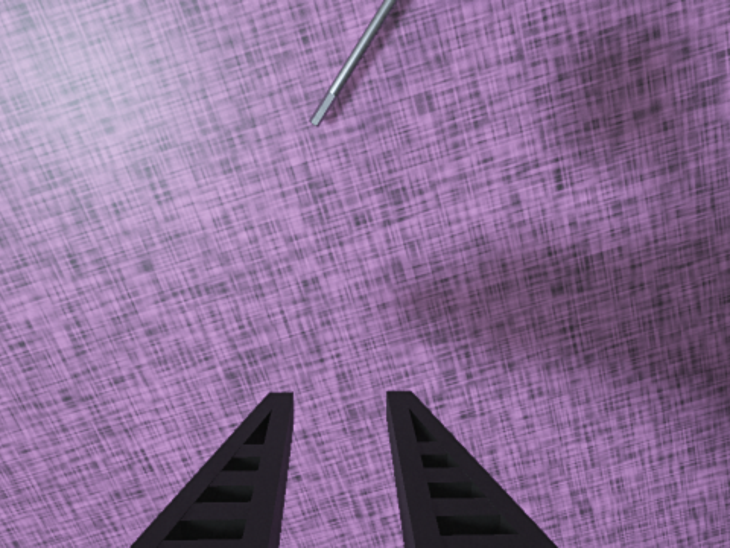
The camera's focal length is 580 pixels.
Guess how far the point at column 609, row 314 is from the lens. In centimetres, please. 20.2 centimetres.
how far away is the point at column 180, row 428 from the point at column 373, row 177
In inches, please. 4.4 inches.
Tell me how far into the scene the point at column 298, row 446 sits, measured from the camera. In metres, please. 0.208 metres.
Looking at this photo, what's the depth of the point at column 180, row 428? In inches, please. 8.0 inches.
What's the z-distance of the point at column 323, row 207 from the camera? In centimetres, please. 18.3 centimetres.
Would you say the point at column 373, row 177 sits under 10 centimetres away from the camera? No.
